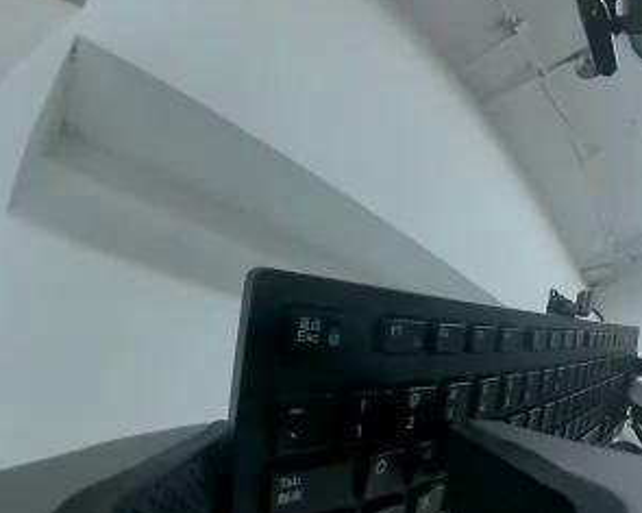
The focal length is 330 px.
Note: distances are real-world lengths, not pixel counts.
Input: The spot at pixel (331, 238) to the spot at pixel (434, 335), how far?
Output: About 49.8 cm
Input: which one closer to camera, the spot at pixel (497, 107) or the spot at pixel (79, 270)?
Output: The spot at pixel (79, 270)
Input: whether the spot at pixel (331, 238) is farther from the viewer than the spot at pixel (434, 335)
Output: Yes
Input: Give the depth of the spot at pixel (503, 483) relative to the camera.
Output: About 7.0 cm
Input: How far away from the viewer does the spot at pixel (188, 220) sit?
Output: About 47.8 cm
Input: For this image, determine the depth of the spot at pixel (199, 498).
Output: About 7.5 cm
